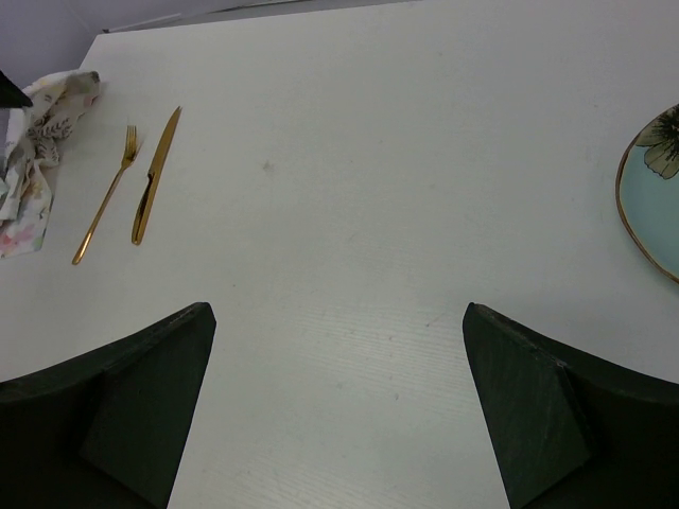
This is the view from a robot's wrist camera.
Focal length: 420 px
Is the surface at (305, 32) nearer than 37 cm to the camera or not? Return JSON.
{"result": false}
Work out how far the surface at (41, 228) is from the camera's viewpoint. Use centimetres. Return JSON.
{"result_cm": 60.9}
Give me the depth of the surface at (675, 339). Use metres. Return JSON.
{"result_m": 0.304}
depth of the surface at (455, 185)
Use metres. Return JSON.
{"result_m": 0.411}
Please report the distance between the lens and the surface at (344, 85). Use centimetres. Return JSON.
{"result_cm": 51.3}
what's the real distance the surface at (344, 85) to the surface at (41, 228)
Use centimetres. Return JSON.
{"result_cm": 48.5}
